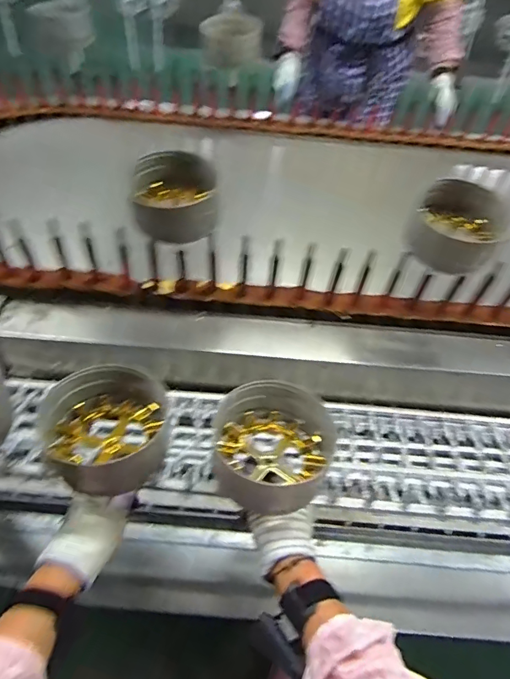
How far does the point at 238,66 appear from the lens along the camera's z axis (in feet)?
3.642

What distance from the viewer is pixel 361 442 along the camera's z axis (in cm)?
80.7

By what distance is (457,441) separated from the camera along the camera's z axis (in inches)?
32.01

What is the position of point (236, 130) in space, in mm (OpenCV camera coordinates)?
(-54, -607, 1277)

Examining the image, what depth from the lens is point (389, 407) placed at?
0.834 metres

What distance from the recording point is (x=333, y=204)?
665mm

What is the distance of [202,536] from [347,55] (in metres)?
1.551

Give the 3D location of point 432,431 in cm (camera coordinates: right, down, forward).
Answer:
(32.8, 17.0, 81.5)

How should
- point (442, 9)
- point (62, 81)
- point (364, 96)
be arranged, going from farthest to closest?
point (364, 96)
point (442, 9)
point (62, 81)

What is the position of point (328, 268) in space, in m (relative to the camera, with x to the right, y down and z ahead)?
(0.126, -0.121, 0.753)

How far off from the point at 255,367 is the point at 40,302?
0.430 m

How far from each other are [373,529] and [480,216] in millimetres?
533

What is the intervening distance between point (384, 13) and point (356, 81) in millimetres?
221

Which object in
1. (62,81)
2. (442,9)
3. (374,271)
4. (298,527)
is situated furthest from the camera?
(442,9)

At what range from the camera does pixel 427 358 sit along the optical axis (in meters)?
0.792

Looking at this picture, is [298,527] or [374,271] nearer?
[298,527]

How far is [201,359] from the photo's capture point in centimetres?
88.6

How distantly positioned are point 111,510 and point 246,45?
1097 mm

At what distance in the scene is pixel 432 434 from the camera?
32.00 inches

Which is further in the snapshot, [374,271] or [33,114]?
[33,114]

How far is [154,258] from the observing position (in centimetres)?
77.1

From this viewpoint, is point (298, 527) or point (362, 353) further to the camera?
point (362, 353)

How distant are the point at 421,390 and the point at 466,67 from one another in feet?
7.162
